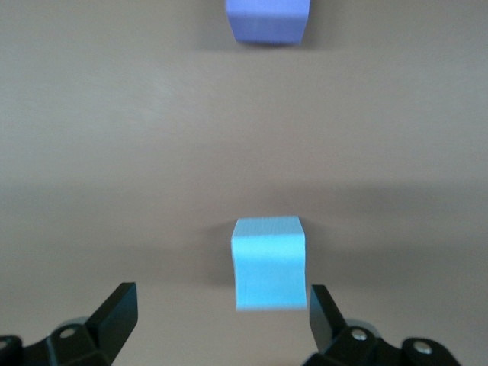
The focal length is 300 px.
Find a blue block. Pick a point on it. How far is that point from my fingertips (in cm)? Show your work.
Where the fingertips would meet: pixel (226, 291), depth ≈ 16.4 cm
Blue block: pixel (268, 244), depth ≈ 22.1 cm
Forward = object depth - fingertip depth = 22.1 - 16.4 = 5.7 cm
Right of the fingertips ≈ 2.8 cm
Down from the fingertips ≈ -1.5 cm
Straight-line distance = √(forward² + right² + down²) = √(5.7² + 2.8² + (-1.5)²) = 6.5 cm
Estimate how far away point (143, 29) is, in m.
0.27
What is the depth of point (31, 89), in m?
0.29
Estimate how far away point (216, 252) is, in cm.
30.0
